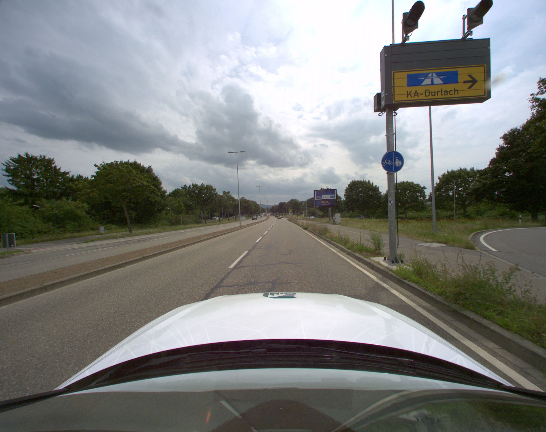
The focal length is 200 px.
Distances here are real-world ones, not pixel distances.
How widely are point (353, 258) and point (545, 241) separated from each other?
13170mm

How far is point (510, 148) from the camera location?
3111 centimetres

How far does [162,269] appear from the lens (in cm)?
599

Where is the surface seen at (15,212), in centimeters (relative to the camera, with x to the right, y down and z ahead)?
(-2528, -21, 1974)

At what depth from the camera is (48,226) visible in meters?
23.0

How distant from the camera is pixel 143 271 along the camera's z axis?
5.76 m

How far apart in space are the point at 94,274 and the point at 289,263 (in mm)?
5311

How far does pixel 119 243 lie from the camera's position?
45.1 feet

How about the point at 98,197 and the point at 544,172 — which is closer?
the point at 98,197

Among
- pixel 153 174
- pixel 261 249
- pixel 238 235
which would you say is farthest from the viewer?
pixel 153 174

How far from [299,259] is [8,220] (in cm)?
2896

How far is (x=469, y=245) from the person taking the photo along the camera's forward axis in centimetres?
880

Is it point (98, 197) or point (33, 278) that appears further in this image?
point (98, 197)

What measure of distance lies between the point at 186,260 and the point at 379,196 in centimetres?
6046

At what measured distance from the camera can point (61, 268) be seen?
229 inches

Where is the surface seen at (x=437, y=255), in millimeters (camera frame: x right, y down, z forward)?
(5479, 1365, 6982)

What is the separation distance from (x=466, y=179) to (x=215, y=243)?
187 ft

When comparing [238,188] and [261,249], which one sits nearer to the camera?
[261,249]

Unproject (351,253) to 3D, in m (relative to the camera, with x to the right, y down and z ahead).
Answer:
(2.79, 1.42, 7.63)

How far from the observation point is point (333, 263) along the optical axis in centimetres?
642

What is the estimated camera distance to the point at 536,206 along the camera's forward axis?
30.7m

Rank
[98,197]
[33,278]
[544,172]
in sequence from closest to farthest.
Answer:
1. [33,278]
2. [98,197]
3. [544,172]

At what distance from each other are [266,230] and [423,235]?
44.0ft
